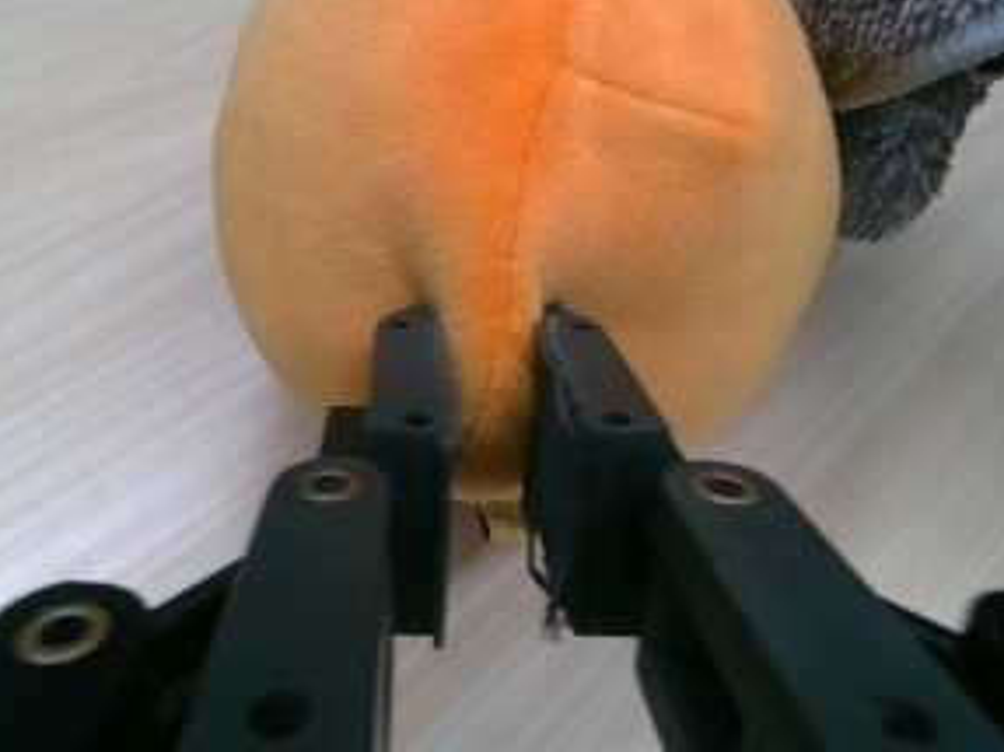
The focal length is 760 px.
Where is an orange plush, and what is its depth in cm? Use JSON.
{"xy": [526, 120], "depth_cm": 10.0}
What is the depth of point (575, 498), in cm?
7.8
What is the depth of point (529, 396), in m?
0.097
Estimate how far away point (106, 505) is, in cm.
16.7
